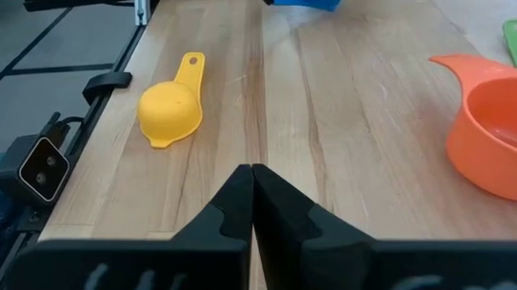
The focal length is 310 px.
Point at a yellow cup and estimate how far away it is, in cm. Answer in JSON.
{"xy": [170, 112], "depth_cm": 28.6}
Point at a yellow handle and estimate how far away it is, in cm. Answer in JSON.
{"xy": [195, 67], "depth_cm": 36.3}
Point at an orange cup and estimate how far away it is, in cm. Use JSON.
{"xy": [486, 137], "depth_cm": 19.0}
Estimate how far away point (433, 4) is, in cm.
41.1
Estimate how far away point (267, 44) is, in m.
0.397
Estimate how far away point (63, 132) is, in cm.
29.1
